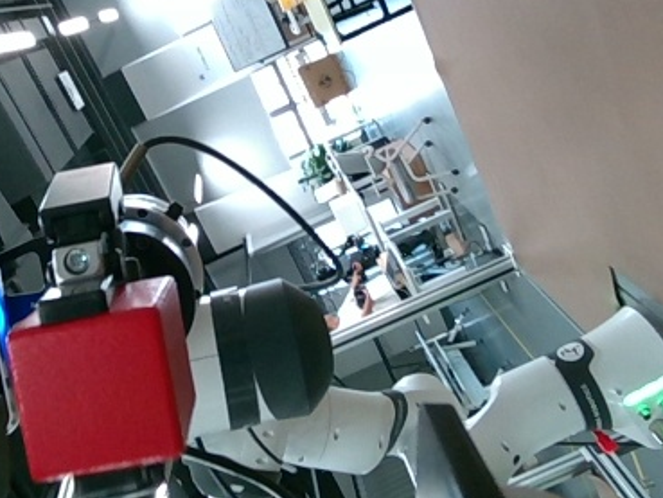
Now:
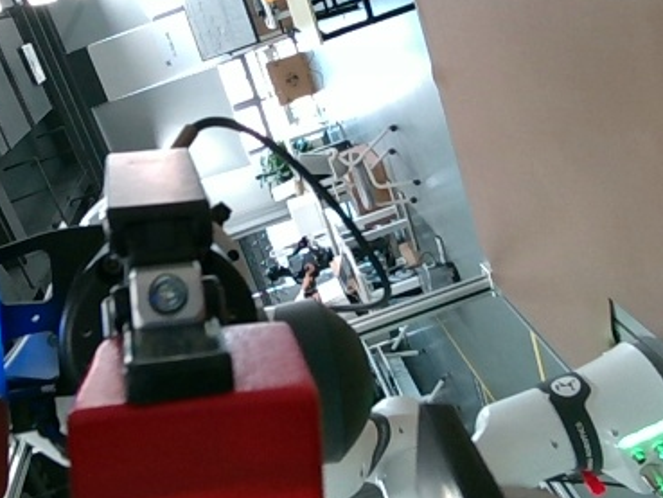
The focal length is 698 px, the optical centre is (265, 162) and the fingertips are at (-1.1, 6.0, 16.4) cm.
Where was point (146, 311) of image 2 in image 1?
[63, 273]
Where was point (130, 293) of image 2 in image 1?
[53, 263]
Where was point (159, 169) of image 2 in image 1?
[85, 180]
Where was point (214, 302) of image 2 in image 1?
[116, 265]
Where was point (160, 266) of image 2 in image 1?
[76, 244]
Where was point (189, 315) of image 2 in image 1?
[90, 272]
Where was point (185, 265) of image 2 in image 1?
[92, 242]
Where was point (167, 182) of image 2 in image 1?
[86, 188]
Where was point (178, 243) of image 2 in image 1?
[89, 228]
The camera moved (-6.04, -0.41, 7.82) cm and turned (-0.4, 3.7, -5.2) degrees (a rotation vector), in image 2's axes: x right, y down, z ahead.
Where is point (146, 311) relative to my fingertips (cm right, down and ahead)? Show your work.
In image 1: (63, 273)
Lens distortion: small
Corrected for the turn = (63, 273) rotated by (0.4, -3.7, 5.2) degrees = (4, 249)
Parallax in x = 4 - 146 = -142 px
Pixels from centre = 4 - 265 = -261 px
Depth = (focal length * move right - pixels from centre * move ahead) / parallax = (698 * (-6.04) - (-261) * 7.82) / (-142) = (-4215.92 - (-2041.02)) / (-142) = -2174.9 / (-142) = 15.3 cm
Right of the camera = (x - centre x) * depth / focal length = (146 - 265) * 15.3 / 698 = -2.6 cm
Down from the camera = (y - centre y) * depth / focal length = (311 - 162) * 15.3 / 698 = 3.3 cm
From the fingertips = (right, down, depth) - fingertips = (-2.6, 3.3, 15.3) - (-1.1, 6.0, 16.4) = (-1.5, -2.7, -1.1) cm
Between the fingers? no
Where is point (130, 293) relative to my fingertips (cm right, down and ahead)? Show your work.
In image 1: (53, 263)
Lens distortion: small
Corrected for the turn = (53, 263) rotated by (0.4, -3.7, 5.2) degrees = (-5, 238)
Parallax in x = -5 - 130 = -135 px
Pixels from centre = -5 - 265 = -270 px
Depth = (focal length * move right - pixels from centre * move ahead) / parallax = (698 * (-6.04) - (-270) * 7.82) / (-135) = (-4215.92 - (-2111.4)) / (-135) = -2104.52 / (-135) = 15.6 cm
Right of the camera = (x - centre x) * depth / focal length = (130 - 265) * 15.6 / 698 = -3.0 cm
Down from the camera = (y - centre y) * depth / focal length = (293 - 162) * 15.6 / 698 = 2.9 cm
From the fingertips = (right, down, depth) - fingertips = (-3.0, 2.9, 15.6) - (-1.1, 6.0, 16.4) = (-1.9, -3.1, -0.8) cm
Between the fingers? no
